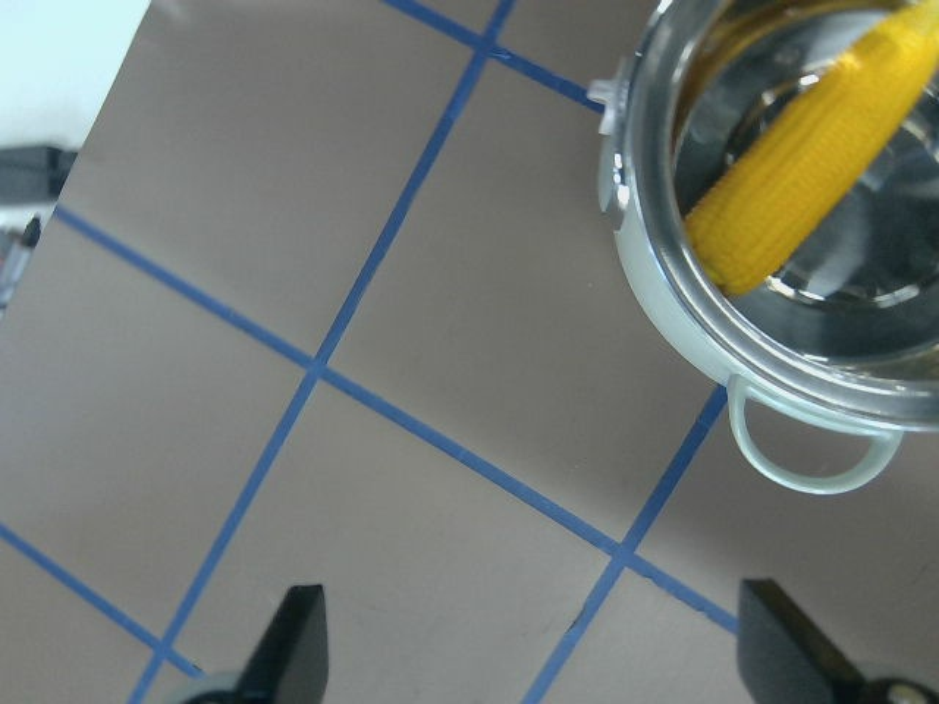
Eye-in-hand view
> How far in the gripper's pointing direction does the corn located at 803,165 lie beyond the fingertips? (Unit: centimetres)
About 17.2 cm
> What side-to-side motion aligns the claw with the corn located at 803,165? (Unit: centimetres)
14.3 cm to the right
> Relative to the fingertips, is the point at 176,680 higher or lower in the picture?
Lower
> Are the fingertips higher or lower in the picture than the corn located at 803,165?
Lower
